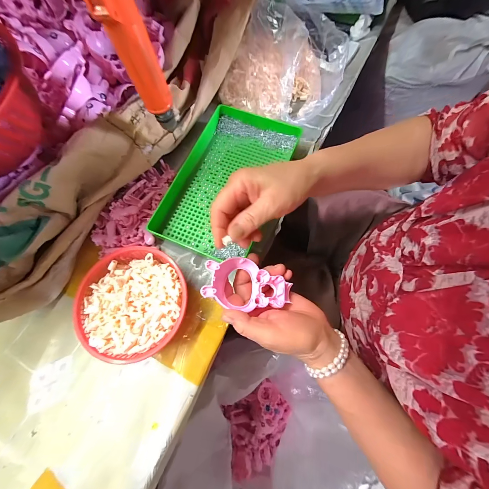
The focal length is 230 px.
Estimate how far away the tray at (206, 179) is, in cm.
36.0
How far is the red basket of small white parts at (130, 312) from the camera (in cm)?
30.4
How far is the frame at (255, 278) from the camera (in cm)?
26.3
